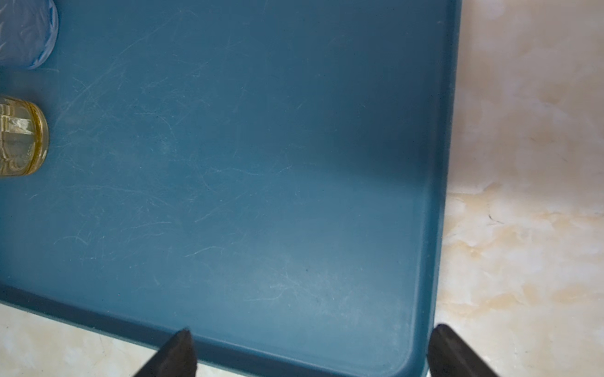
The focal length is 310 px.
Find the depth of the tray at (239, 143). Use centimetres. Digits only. 21.2
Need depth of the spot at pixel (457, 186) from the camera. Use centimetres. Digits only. 17.9
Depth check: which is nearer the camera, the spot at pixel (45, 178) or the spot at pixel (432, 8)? spot at pixel (432, 8)
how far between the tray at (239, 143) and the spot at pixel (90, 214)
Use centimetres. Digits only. 13.9
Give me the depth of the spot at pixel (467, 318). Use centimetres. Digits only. 18.4
